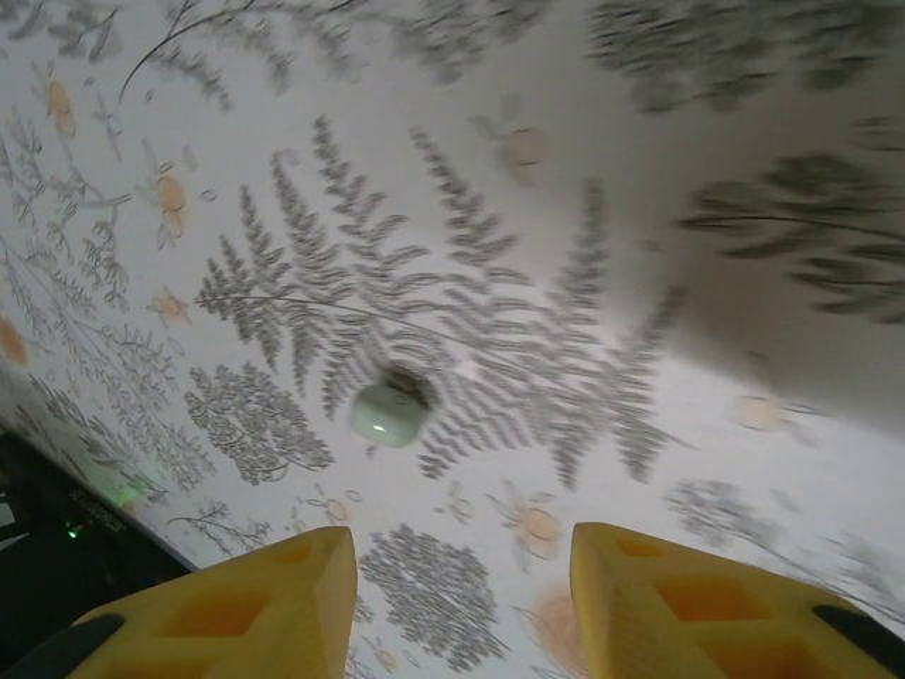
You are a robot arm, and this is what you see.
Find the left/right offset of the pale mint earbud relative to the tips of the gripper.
1.9 cm left.

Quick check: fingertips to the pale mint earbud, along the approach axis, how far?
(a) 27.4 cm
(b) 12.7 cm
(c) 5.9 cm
c

